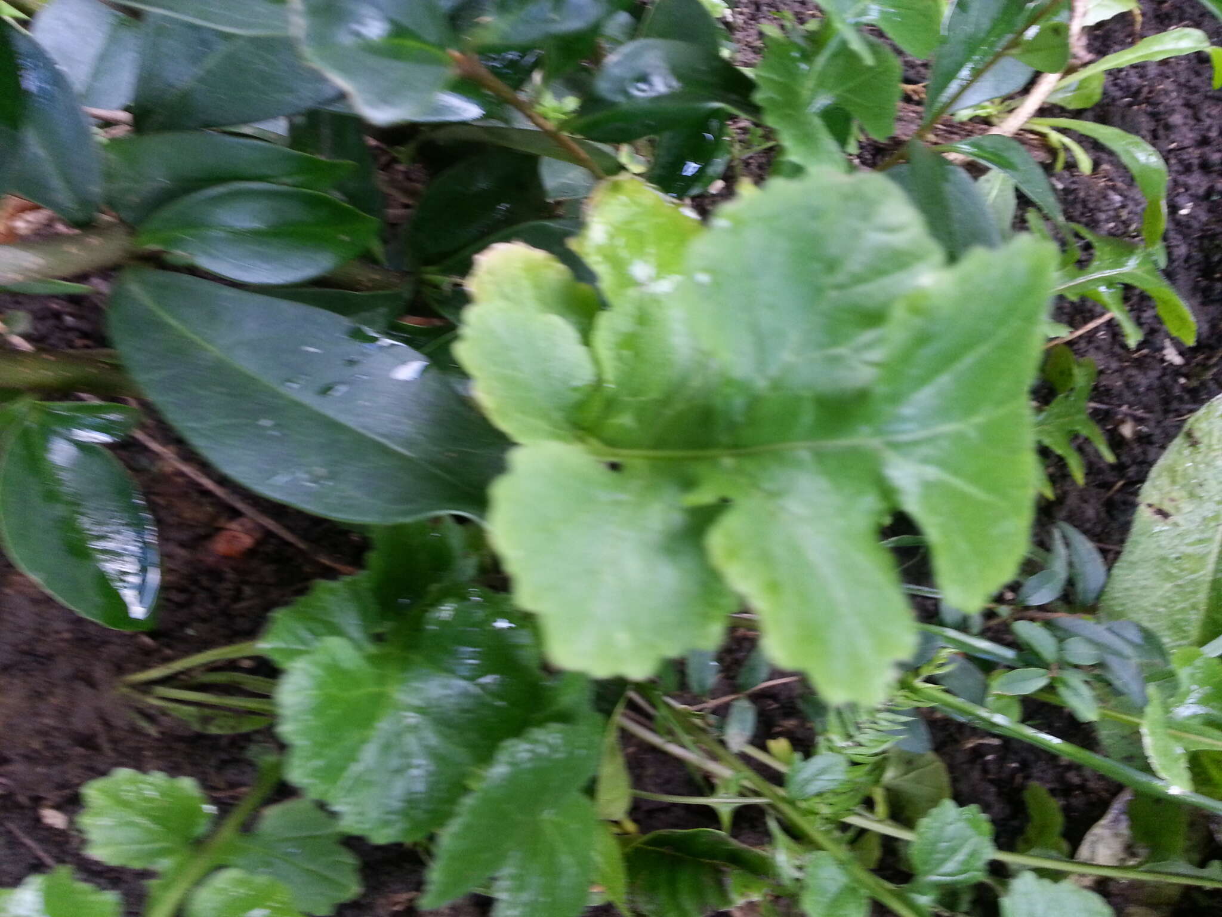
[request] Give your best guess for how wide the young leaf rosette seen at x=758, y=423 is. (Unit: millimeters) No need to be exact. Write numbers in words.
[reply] seventy-six millimetres
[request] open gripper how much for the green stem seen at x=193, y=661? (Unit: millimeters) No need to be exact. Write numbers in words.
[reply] three millimetres
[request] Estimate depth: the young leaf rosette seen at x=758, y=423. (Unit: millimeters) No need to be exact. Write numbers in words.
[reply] one hundred forty-three millimetres
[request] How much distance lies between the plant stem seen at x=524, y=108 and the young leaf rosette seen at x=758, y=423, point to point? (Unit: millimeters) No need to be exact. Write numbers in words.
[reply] eighty-five millimetres
